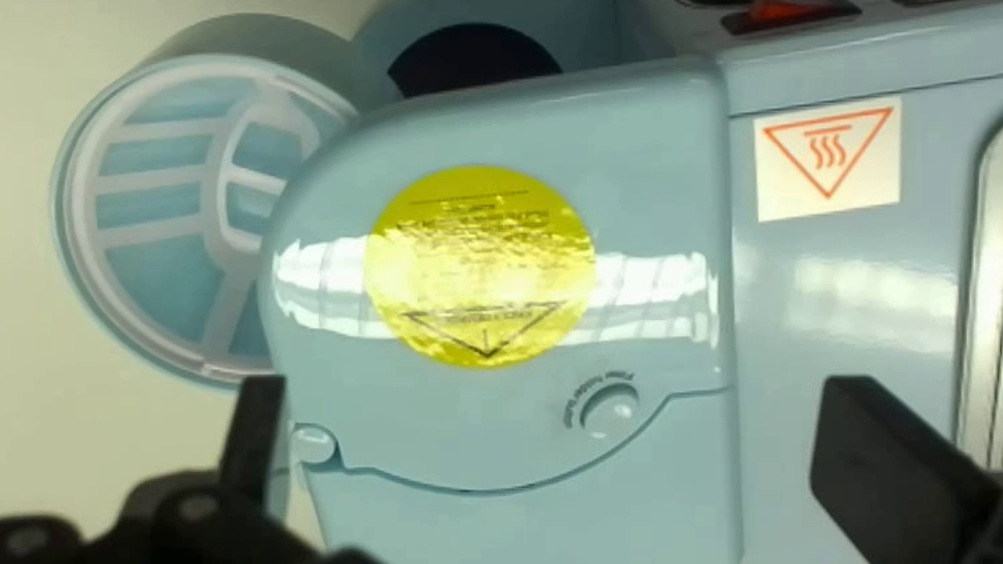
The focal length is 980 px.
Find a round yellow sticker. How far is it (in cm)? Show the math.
Location: (480, 256)
Edge pixels: (364, 267), (594, 267)
Apparent size = 594 - 364 = 230 px
Real size ≈ 6.5 cm
Depth = focal length * real size / apparent size = 980 * 6.5 / 230 = 27.7 cm
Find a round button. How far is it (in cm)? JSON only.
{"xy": [611, 406], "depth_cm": 29.2}
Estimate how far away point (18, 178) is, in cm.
52.3
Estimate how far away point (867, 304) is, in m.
0.28
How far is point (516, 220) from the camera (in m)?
0.27
